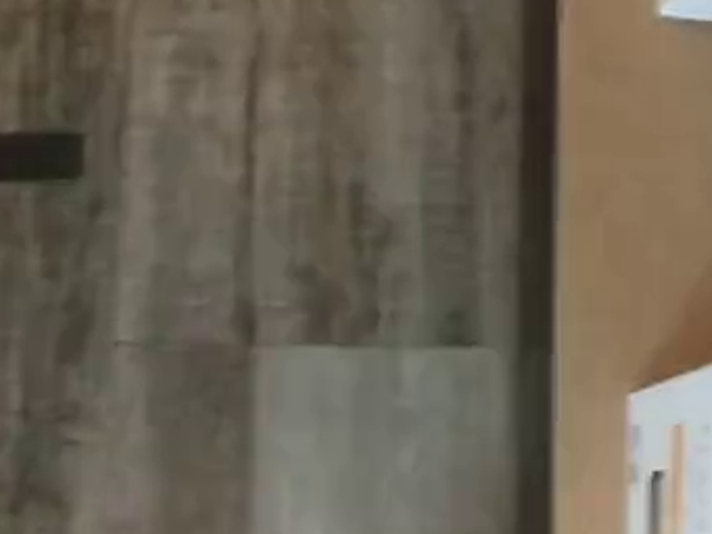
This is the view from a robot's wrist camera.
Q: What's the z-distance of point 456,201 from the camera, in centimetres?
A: 47.8 centimeters
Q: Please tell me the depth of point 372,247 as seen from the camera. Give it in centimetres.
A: 47.4 centimeters
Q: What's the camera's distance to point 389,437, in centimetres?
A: 46.2 centimeters
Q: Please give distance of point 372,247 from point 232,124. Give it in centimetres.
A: 7.2 centimeters
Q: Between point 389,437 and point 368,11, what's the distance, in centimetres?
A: 16.5 centimeters
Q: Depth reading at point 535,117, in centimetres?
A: 48.4 centimeters
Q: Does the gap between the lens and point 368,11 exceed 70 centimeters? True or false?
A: False
